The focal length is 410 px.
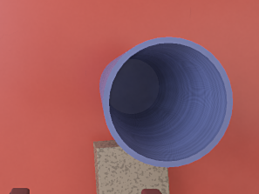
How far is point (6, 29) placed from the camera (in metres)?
0.281

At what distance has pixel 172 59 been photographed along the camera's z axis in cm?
25.2

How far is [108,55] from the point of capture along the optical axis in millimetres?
298

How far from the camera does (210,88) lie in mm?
231

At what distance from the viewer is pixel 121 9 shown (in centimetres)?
29.6

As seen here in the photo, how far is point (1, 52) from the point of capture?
0.282 meters

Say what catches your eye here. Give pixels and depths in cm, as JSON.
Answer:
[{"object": "cup", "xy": [166, 101], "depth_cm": 28.6}, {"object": "box", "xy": [123, 192], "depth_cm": 28.8}]
